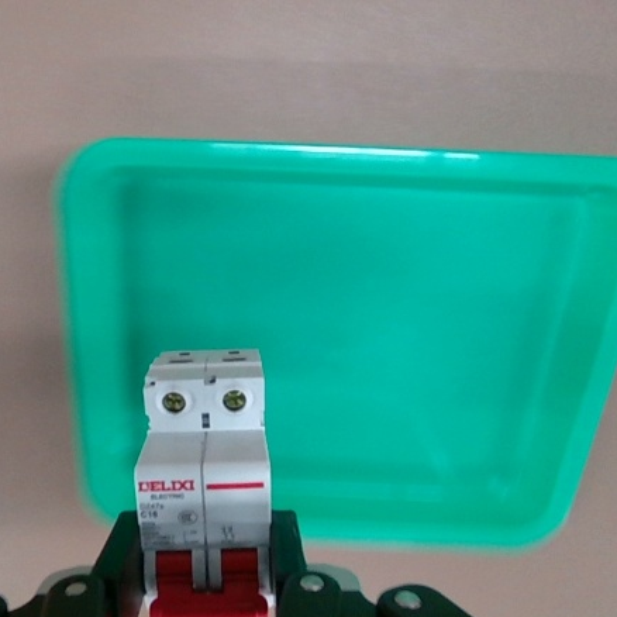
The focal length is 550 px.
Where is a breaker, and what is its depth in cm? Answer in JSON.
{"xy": [203, 468], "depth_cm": 14.8}
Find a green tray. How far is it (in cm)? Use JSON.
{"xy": [434, 302], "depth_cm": 34.4}
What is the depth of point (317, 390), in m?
0.37
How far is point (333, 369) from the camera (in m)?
0.36
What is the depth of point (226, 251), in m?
0.34
